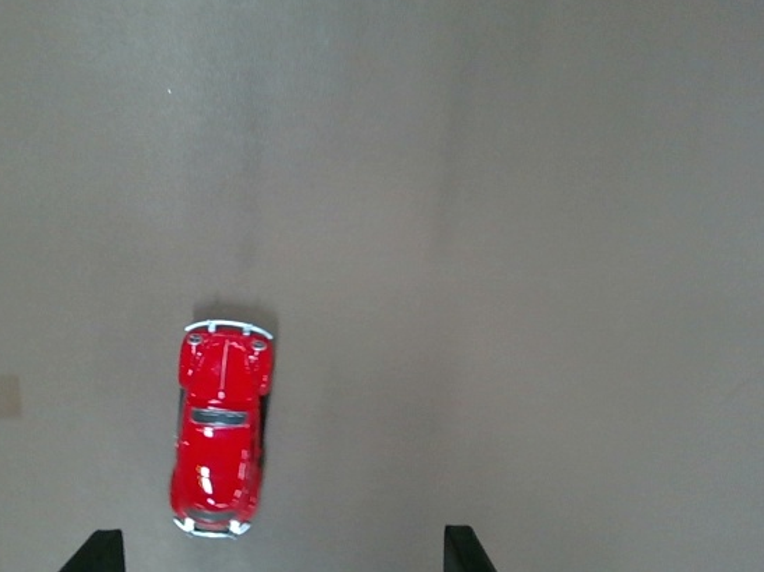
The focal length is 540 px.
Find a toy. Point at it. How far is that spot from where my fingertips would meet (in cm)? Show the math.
Where the fingertips would meet: at (287, 538), depth ≈ 16.4 cm
Toy: at (221, 427), depth ≈ 25.5 cm
Ahead = object depth − fingertip depth = 25.5 − 16.4 = 9.1 cm
Right of the fingertips ≈ -3.7 cm
Down from the fingertips ≈ -1.8 cm
Straight-line distance = √(ahead² + right² + down²) = √(9.1² + (-3.7)² + (-1.8)²) = 10.0 cm
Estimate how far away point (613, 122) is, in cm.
28.0
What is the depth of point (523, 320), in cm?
29.4
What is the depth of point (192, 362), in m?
0.258
